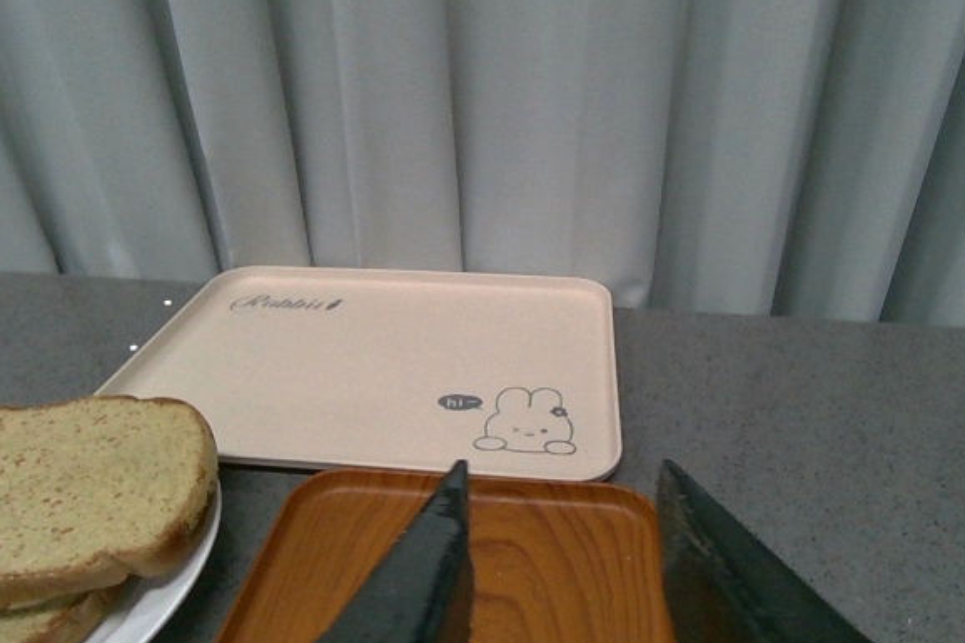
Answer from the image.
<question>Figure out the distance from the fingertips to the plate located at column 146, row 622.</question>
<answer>290 millimeters</answer>
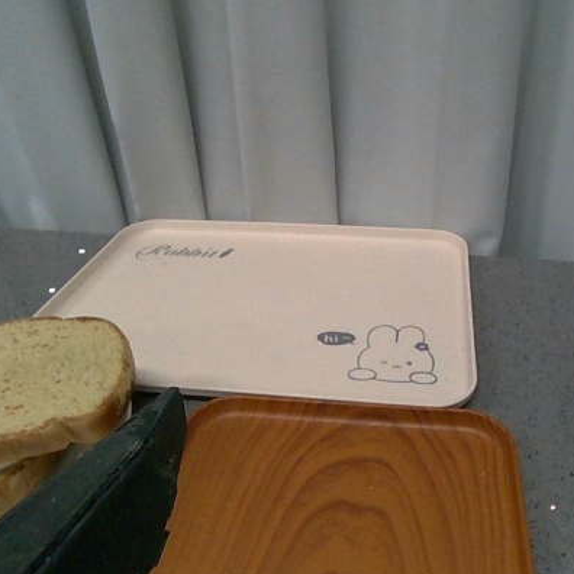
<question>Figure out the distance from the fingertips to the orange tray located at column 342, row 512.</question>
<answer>274 millimeters</answer>
